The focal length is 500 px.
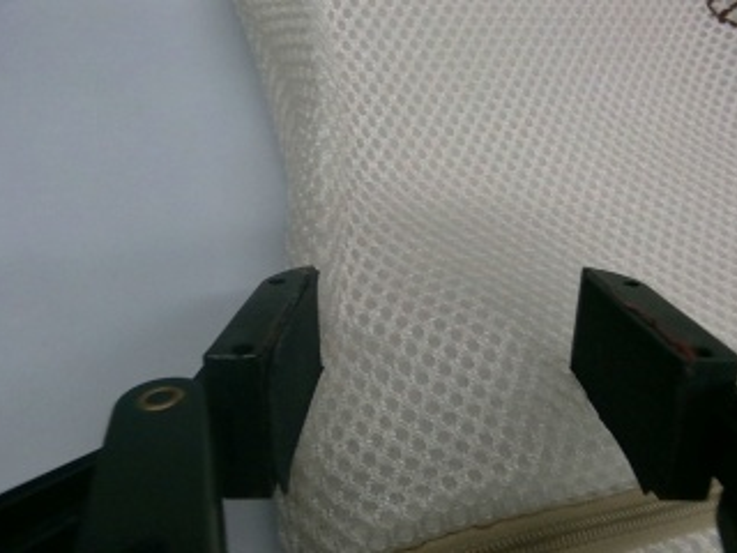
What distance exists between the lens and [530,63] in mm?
166

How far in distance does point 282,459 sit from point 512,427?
6.1 centimetres

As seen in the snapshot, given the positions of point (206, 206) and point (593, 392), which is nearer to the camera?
point (593, 392)

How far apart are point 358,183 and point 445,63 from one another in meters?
0.055

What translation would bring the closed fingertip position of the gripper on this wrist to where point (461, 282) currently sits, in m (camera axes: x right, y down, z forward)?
(0.008, -0.006, 0.018)

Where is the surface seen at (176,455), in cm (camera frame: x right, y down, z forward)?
(-2.1, 2.0, 5.7)

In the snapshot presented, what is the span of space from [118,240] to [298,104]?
2.40 inches

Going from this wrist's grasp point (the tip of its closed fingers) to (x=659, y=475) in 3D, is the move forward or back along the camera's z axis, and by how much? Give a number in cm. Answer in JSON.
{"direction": "back", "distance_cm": 4.1}

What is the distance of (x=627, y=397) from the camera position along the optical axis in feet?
0.263

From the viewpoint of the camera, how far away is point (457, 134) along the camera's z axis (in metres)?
0.152

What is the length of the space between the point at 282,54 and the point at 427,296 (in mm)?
84

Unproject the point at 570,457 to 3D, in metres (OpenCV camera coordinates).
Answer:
(0.043, 0.039, 0.104)

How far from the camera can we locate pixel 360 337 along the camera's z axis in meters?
0.104

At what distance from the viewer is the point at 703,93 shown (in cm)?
16.5

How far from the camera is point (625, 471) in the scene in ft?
0.310

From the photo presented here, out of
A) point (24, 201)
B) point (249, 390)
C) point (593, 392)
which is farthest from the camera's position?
point (24, 201)

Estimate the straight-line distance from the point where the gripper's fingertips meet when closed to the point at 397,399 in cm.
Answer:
2.3

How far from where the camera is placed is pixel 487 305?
0.419ft

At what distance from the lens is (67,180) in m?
0.139

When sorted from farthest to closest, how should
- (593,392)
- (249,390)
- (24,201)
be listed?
(24,201), (593,392), (249,390)

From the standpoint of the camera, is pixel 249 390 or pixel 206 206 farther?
pixel 206 206

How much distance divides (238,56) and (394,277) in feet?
0.294

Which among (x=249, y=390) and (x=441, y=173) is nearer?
(x=249, y=390)

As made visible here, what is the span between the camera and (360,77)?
0.155 m

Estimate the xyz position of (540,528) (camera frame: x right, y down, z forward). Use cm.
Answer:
(3.7, 5.5, 10.6)

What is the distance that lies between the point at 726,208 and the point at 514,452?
0.107 metres

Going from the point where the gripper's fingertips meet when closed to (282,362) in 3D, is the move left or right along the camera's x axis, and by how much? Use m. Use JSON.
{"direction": "left", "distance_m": 0.029}
